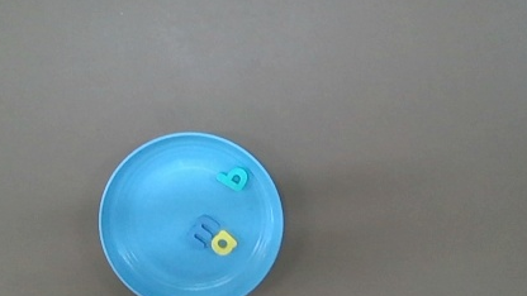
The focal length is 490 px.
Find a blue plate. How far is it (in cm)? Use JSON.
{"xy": [186, 187], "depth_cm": 54.2}
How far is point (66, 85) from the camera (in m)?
0.535
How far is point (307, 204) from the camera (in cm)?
55.0
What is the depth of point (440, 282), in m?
0.560
